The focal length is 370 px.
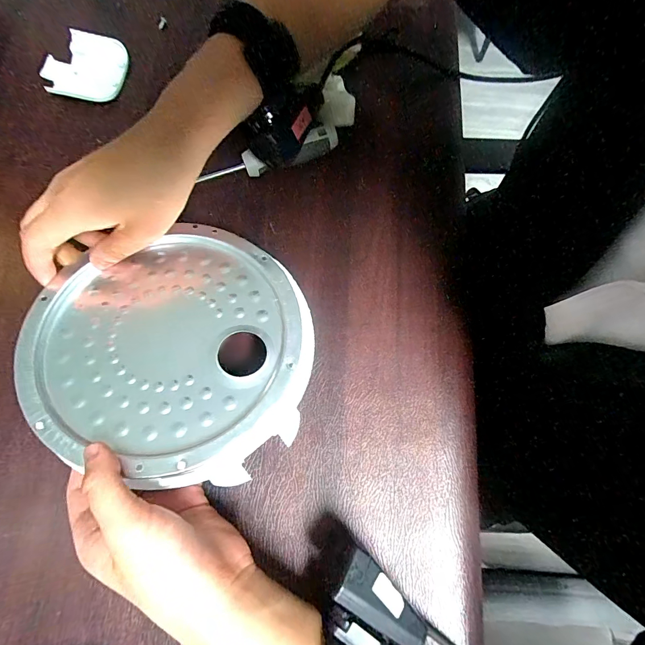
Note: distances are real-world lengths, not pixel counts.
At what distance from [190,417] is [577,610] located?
406mm

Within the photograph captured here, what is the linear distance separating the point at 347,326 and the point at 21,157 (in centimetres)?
42.4

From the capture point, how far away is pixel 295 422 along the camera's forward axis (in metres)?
0.26

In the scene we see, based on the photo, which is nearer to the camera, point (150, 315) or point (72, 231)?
point (72, 231)

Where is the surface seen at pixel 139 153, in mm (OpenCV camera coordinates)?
(-116, -107, 233)

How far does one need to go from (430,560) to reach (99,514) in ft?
0.71

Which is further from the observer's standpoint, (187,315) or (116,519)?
(187,315)

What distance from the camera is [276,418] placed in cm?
25.7

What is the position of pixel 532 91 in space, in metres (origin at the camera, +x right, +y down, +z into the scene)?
(0.222, -0.244, 0.388)

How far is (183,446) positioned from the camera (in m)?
0.23

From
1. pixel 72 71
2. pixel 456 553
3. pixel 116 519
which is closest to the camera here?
pixel 116 519

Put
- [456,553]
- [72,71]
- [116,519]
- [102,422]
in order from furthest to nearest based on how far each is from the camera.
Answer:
[72,71]
[456,553]
[102,422]
[116,519]

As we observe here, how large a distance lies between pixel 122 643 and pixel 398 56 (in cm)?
52.4

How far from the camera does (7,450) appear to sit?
0.944 ft

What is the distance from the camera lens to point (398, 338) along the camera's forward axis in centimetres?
30.6

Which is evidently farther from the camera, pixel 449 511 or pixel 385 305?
pixel 385 305

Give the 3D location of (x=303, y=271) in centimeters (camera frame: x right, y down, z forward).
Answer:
(-1.7, -4.5, 31.9)

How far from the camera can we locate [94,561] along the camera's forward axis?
0.641 feet

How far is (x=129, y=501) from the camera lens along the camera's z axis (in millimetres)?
193

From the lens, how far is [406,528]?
267mm

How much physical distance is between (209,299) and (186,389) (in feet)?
0.23

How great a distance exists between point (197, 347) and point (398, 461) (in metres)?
0.17

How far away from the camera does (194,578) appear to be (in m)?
0.19
